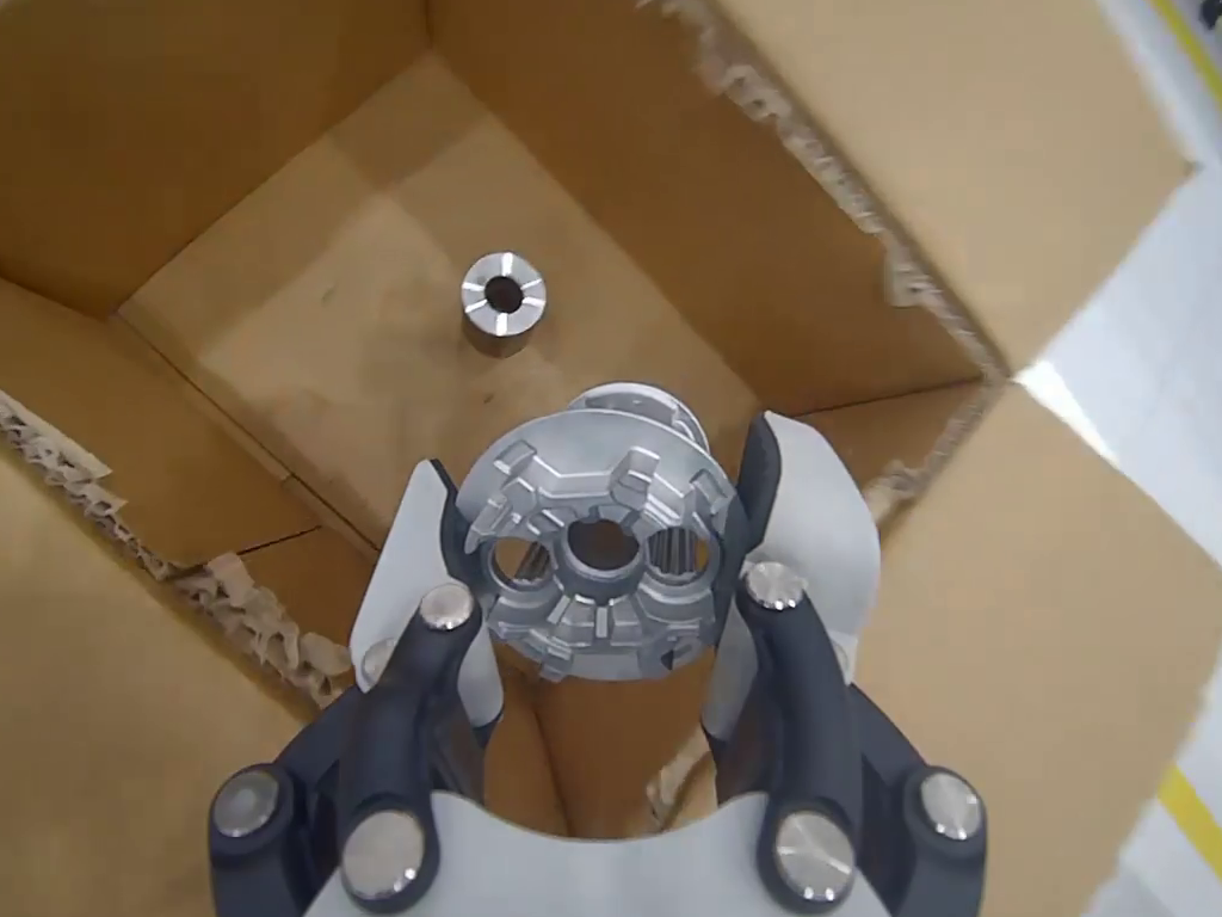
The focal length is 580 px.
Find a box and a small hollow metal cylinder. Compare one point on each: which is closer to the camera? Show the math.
Box: at (814, 140), depth ≈ 19.5 cm
Small hollow metal cylinder: at (501, 289), depth ≈ 27.7 cm
Compare the depths: 19.5 < 27.7
Closer to the camera: box
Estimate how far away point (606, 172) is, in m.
0.289
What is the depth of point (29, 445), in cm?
14.9
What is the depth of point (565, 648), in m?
0.114
